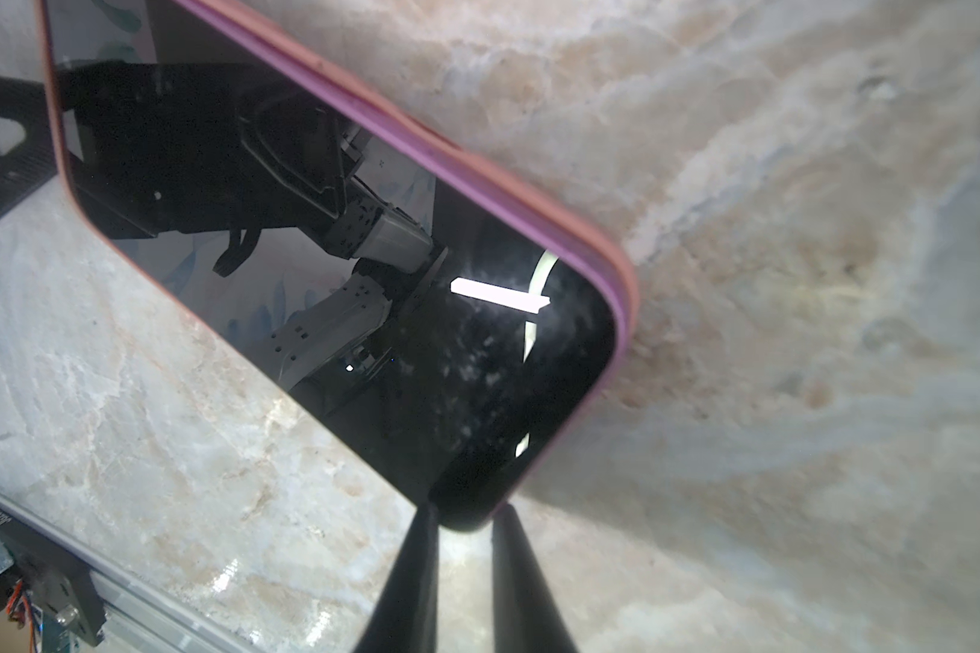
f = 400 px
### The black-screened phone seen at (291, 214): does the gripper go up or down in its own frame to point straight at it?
up

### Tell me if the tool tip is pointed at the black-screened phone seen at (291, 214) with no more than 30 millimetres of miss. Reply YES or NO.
NO

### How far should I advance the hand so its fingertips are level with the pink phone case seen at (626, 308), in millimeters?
6

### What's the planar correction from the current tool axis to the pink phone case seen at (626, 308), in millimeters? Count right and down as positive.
32, -51

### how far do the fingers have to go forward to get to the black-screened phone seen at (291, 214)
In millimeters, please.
33

